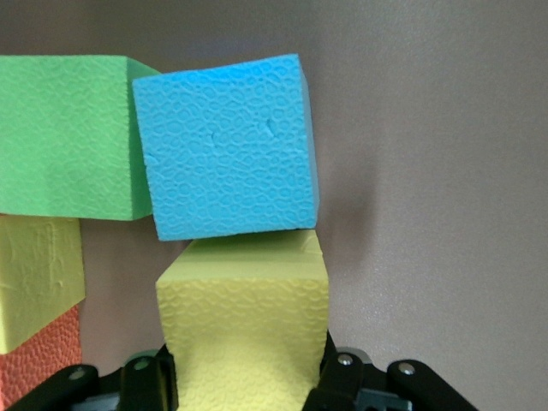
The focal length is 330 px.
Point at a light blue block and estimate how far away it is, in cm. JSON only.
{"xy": [227, 137], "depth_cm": 11.3}
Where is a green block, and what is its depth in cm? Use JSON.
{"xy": [71, 151], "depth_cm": 12.1}
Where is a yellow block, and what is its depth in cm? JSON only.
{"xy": [242, 299], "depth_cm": 10.9}
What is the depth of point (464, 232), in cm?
16.7
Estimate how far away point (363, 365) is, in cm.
11.1
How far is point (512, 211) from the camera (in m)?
0.162
